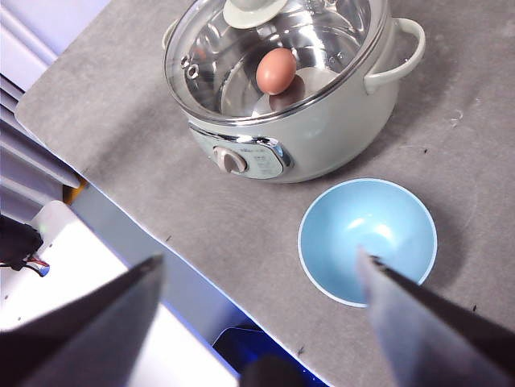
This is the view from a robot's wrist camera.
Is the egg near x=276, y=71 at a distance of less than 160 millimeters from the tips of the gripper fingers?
no

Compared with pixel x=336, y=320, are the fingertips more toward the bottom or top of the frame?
top

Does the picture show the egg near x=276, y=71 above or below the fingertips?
above

